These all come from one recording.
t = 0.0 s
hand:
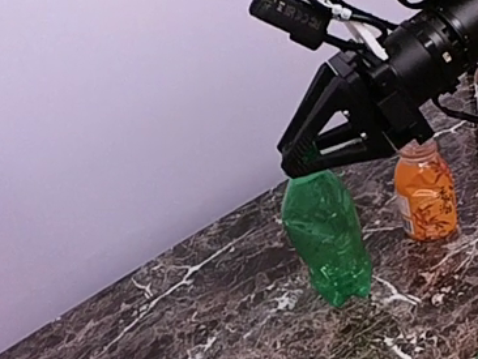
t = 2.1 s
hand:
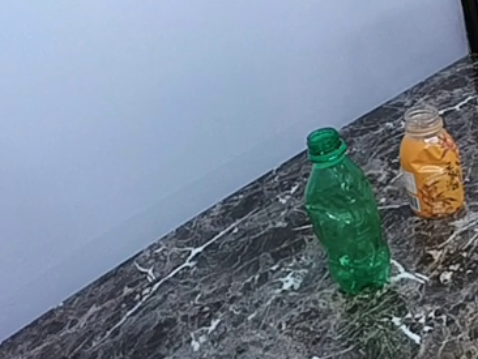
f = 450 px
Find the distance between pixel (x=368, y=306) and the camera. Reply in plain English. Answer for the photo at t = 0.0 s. The distance from the camera to pixel (x=368, y=306) is 411 mm.
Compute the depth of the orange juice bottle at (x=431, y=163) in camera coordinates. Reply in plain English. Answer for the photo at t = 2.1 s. Measured from the camera, the orange juice bottle at (x=431, y=163) is 420 mm away.
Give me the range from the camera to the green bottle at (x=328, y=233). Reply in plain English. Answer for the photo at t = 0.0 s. From where the picture was taken, the green bottle at (x=328, y=233) is about 359 mm away.
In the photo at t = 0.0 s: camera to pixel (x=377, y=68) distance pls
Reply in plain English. The distance from the camera to pixel (x=377, y=68) is 264 mm.
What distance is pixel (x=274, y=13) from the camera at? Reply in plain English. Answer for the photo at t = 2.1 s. Looking through the camera, pixel (x=274, y=13) is about 687 mm away.
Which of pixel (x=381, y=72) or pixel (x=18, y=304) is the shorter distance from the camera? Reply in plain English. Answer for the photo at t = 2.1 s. Looking at pixel (x=381, y=72) and pixel (x=18, y=304), the camera sits closer to pixel (x=18, y=304).
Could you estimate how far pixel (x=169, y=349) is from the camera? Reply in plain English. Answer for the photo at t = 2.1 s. The estimated depth of pixel (x=169, y=349) from the camera is 433 mm.
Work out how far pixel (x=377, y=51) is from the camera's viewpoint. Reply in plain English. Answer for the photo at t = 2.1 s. The camera sees pixel (x=377, y=51) at a depth of 803 mm.
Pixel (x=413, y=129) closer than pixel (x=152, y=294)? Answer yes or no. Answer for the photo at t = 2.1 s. Yes
